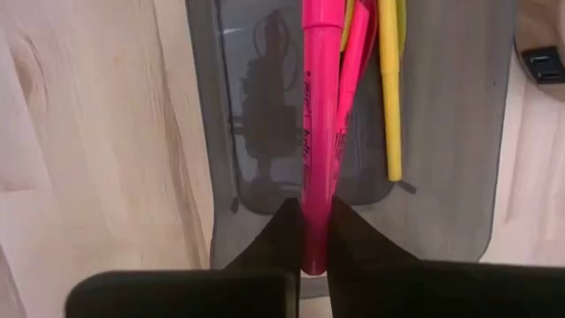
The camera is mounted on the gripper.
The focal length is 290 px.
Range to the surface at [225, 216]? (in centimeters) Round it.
22cm

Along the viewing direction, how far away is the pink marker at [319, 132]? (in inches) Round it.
3in

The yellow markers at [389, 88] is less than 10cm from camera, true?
No

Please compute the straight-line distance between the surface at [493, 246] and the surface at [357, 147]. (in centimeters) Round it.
16cm

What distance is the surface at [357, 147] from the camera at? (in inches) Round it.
8in

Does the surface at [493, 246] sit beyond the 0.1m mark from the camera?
Yes

